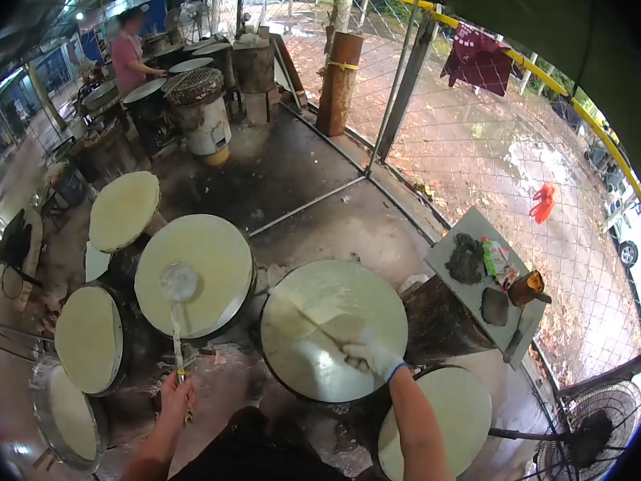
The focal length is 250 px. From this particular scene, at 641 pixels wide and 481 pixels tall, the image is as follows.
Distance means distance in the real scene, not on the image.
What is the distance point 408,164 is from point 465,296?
6.517ft

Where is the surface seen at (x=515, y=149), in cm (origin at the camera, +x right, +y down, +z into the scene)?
(368.7, -172.3, 330.0)

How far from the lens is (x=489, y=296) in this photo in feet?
1.917

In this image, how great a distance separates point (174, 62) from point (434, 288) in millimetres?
3014

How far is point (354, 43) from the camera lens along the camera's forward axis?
1.586m

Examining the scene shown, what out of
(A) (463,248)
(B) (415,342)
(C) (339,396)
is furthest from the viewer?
(B) (415,342)

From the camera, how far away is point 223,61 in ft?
6.048

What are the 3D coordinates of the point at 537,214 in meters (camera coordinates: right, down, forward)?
(1.476, -0.180, 1.168)

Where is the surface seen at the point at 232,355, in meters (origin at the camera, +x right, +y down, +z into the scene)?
(-0.508, 0.665, 1.253)

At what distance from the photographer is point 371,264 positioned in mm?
1609

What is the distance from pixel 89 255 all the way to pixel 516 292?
1.971 metres

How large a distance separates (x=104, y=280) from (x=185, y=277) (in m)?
0.957

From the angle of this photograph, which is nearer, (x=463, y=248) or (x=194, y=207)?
(x=463, y=248)

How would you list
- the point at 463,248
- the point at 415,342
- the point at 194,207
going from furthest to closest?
the point at 194,207 > the point at 415,342 > the point at 463,248

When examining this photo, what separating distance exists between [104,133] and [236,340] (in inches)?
78.29

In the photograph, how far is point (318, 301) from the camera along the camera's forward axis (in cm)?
63.7

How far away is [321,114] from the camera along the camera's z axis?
2249mm

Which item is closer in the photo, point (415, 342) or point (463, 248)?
point (463, 248)

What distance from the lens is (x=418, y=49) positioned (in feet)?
4.263

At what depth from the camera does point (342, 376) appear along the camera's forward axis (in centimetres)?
55.8

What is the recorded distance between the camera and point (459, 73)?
119.5 cm

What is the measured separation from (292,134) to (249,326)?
1921 mm
